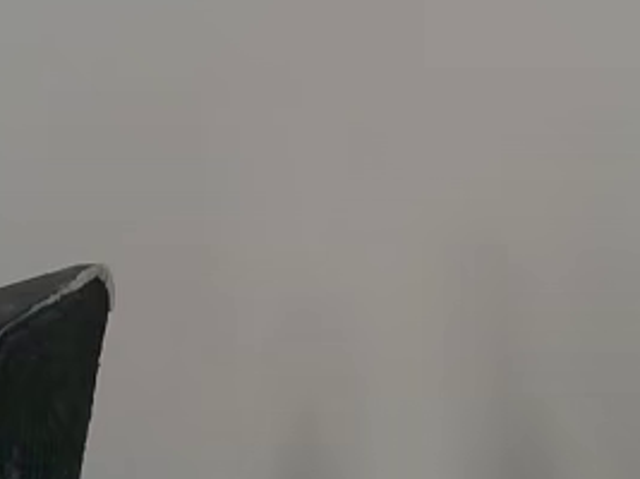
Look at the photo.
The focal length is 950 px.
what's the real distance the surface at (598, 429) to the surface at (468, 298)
3 cm

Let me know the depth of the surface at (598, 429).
15 cm

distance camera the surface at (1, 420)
7 cm

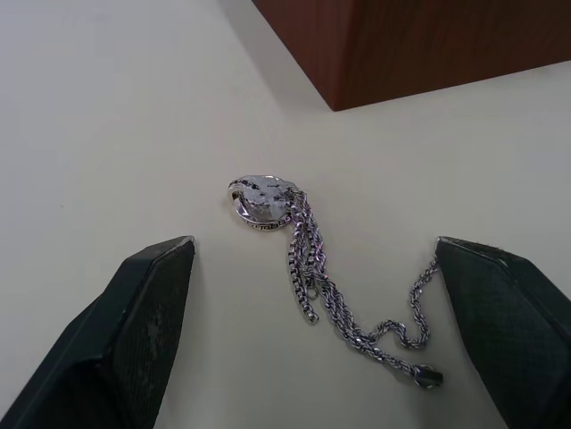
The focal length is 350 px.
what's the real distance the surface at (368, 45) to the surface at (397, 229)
7 cm

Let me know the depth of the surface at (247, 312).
9 cm

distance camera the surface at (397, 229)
11 cm

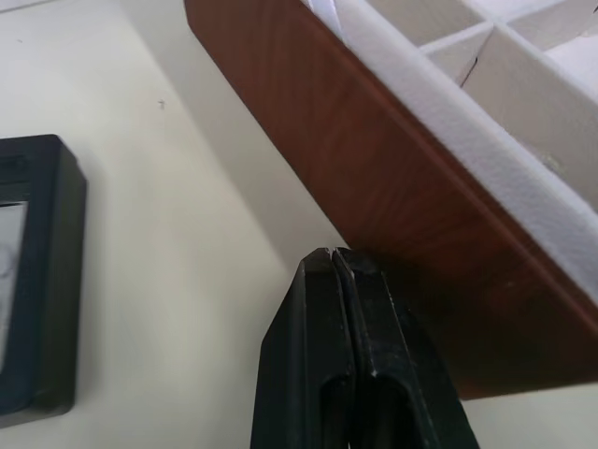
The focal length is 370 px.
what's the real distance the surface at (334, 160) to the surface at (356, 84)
2 cm

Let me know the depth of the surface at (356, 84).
7 cm

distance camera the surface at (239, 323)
10 cm

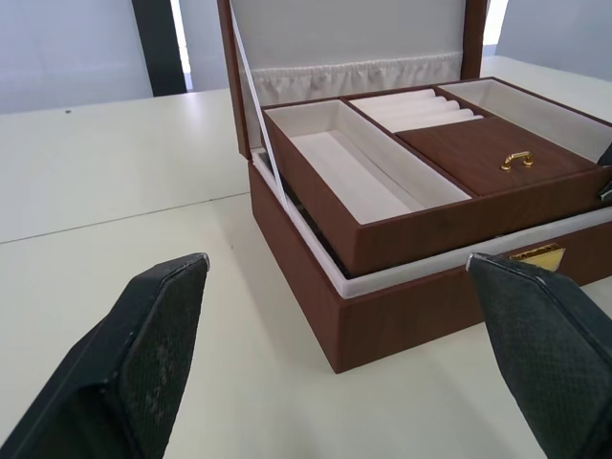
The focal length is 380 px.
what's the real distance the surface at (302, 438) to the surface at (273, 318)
7 cm

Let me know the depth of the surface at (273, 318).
23 cm

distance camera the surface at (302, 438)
17 cm

